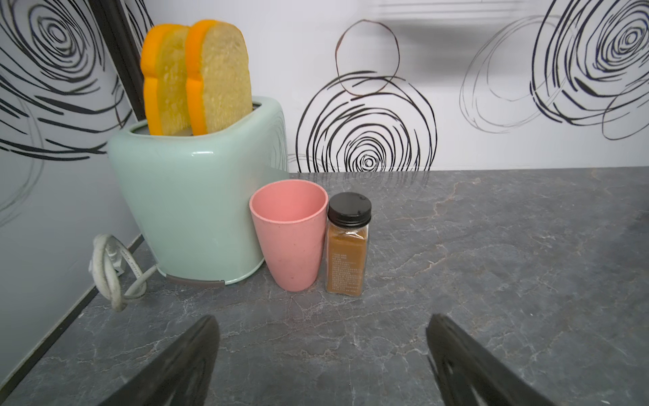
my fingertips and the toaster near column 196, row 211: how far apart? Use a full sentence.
The straight-line distance between the gripper tips and the toaster near column 196, row 211 is 16.8 cm.

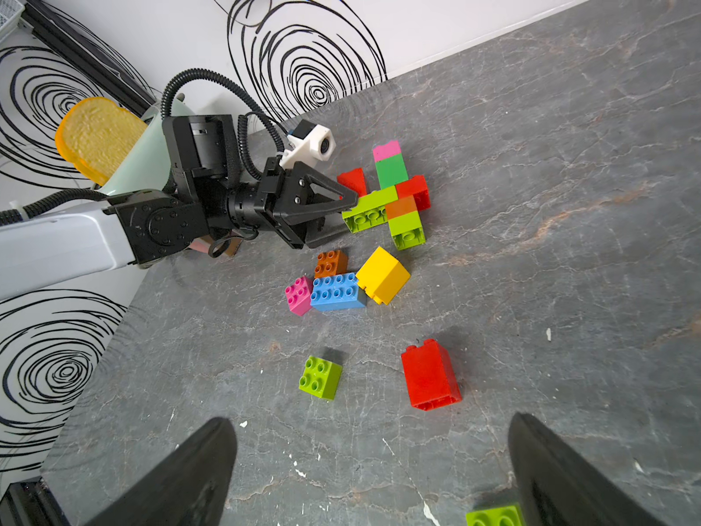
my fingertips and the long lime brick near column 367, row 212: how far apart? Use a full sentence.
The straight-line distance between the gripper tips and the long lime brick near column 367, row 212 is 25.7 cm.

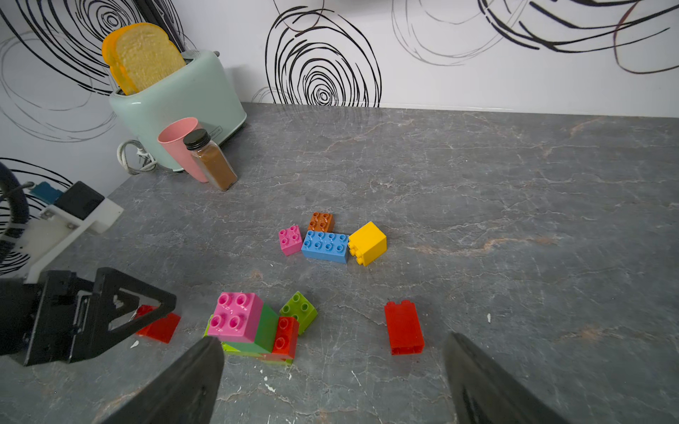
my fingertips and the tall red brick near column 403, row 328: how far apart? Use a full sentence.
The straight-line distance between the gripper tips and the tall red brick near column 403, row 328 is 16.7 cm.

